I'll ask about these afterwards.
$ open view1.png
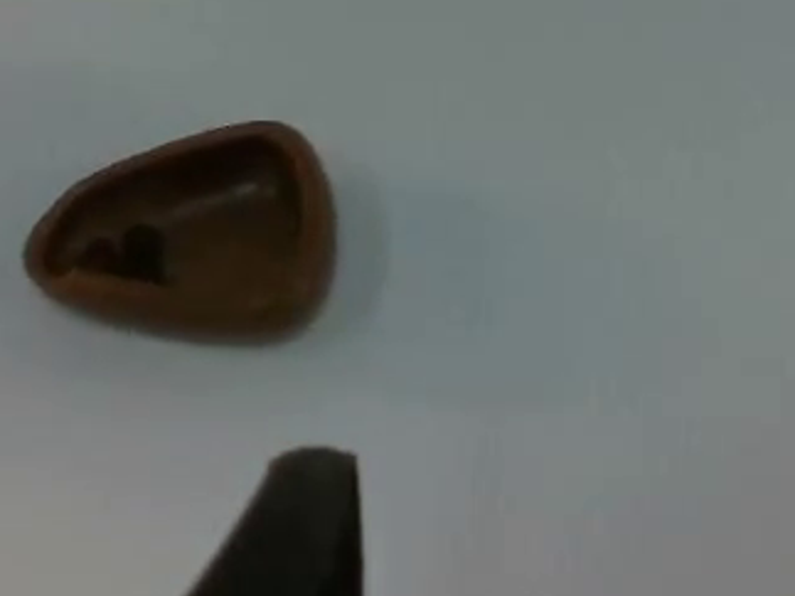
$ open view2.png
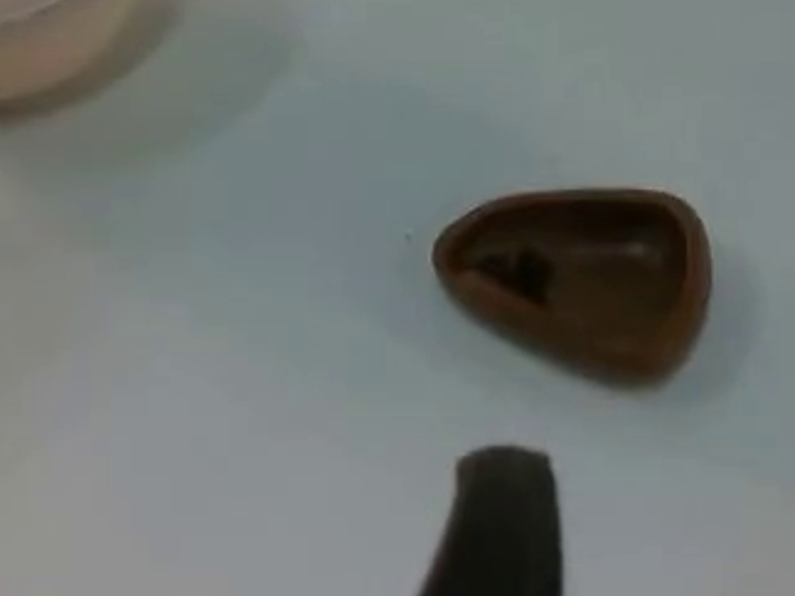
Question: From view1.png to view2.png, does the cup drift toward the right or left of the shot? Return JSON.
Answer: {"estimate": "right"}

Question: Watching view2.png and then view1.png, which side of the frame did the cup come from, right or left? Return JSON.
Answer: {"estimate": "right"}

